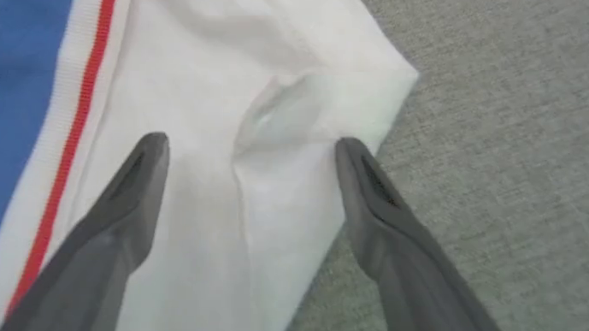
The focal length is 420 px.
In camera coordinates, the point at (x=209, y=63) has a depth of 124 millimetres.
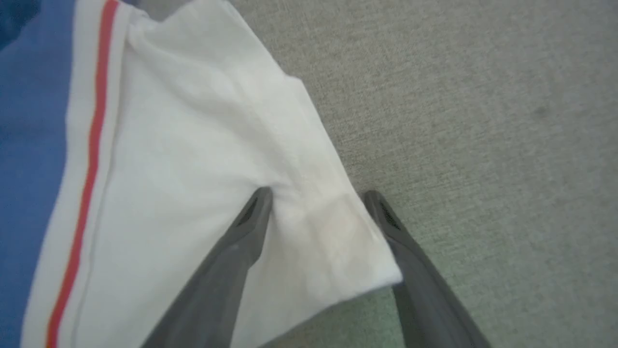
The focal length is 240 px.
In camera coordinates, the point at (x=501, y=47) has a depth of 99 millimetres.
